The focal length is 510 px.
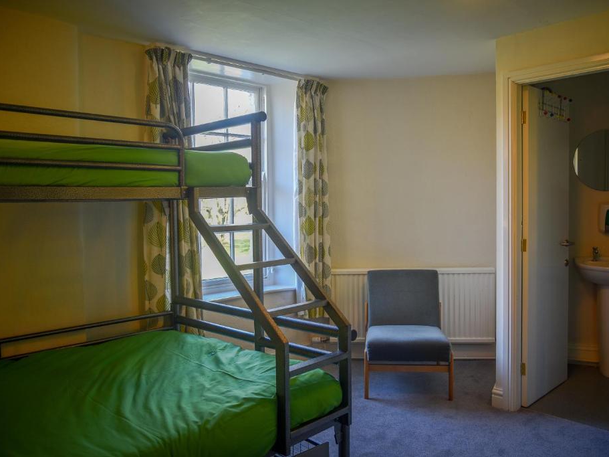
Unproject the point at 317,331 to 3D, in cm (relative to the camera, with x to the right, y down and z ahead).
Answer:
(6, 50, 247)

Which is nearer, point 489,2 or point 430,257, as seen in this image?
point 489,2

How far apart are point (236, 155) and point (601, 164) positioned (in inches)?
125

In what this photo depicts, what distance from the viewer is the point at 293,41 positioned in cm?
336

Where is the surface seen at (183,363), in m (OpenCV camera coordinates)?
(-0.61, 0.68, 2.60)

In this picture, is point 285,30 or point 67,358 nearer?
point 67,358

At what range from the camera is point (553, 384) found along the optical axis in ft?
12.3

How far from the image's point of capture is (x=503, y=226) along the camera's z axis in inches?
134

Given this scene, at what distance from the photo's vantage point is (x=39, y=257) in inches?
113

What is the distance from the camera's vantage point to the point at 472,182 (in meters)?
4.52

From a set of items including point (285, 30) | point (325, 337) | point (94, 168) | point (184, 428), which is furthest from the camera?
point (325, 337)

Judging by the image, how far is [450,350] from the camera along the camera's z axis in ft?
11.8

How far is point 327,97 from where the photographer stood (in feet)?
14.9

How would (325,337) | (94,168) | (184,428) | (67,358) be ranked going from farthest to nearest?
1. (325,337)
2. (67,358)
3. (94,168)
4. (184,428)

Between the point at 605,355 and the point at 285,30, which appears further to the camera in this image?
the point at 605,355

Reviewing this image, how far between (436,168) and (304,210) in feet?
4.15

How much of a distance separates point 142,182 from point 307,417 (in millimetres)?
1307

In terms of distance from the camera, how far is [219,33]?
3.20 metres

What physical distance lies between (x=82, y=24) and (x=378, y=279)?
278cm

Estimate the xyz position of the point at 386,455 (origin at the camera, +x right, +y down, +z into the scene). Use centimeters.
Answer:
(45, 125, 282)

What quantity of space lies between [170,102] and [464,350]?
10.4ft

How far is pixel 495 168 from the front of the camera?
4525mm

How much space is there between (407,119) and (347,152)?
2.00 ft
